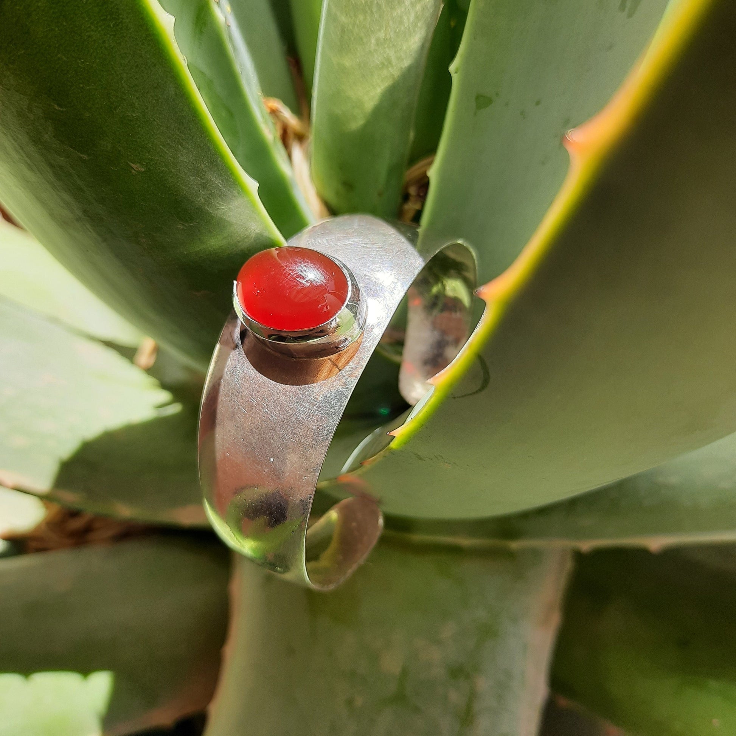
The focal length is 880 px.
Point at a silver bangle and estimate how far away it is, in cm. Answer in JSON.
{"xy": [299, 412], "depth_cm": 14.5}
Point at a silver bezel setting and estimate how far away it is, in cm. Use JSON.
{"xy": [316, 335], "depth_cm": 14.2}
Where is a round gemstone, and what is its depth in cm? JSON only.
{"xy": [291, 288], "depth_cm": 14.0}
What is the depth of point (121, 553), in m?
0.214
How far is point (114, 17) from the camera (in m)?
0.124
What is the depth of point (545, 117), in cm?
16.3
